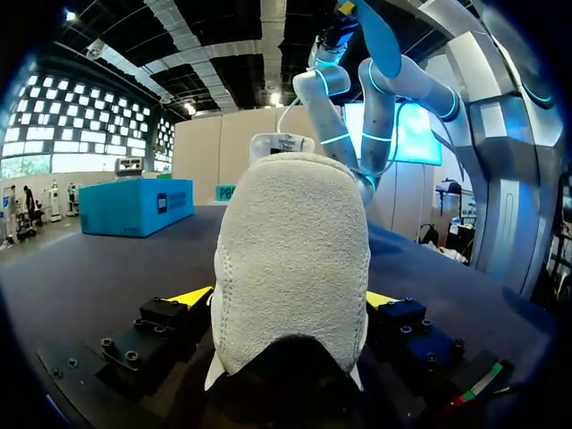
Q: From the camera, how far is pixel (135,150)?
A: Estimated at 541.7 centimeters.
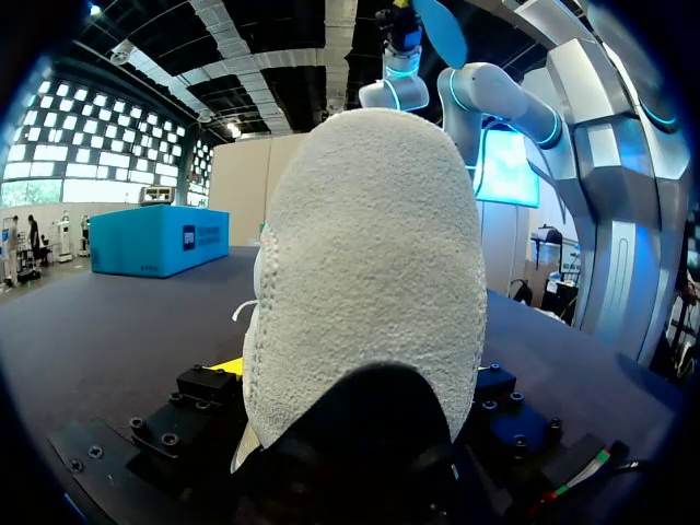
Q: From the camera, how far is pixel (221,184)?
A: Estimated at 234.0 centimeters.
